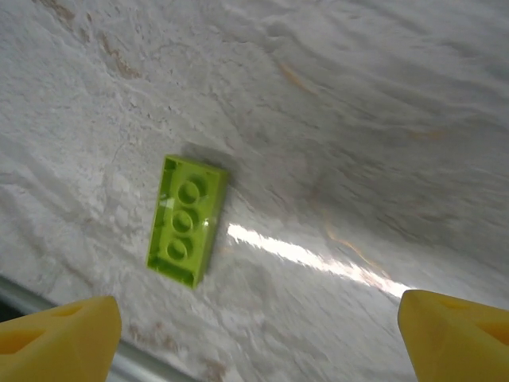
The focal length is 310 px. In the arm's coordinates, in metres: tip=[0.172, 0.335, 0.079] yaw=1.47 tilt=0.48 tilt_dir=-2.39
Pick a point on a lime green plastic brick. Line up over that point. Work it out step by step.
Lime green plastic brick: pixel (193, 186)
Spot straight below the gripper: (305, 247)
Error right in the picture: about -0.051 m
Error up in the picture: about 0.031 m
Picture right, in the arm's axes = (cos(yaw), sin(yaw)) = (cos(1.47), sin(1.47)) = (0.101, 0.995)
Picture up, in the arm's axes = (-sin(yaw), cos(yaw)) = (-0.995, 0.101)
Move = error right * picture right + error up * picture up = -0.051 * (0.101, 0.995) + 0.031 * (-0.995, 0.101) = (-0.036, -0.048) m
Target = tip + move = (0.172, 0.335) + (-0.036, -0.048) = (0.136, 0.287) m
Length of the move = sqrt((-0.036)^2 + (-0.048)^2) = 0.060 m
Already lined up (within 0.02 m)? 0.060 >= 0.02, so no
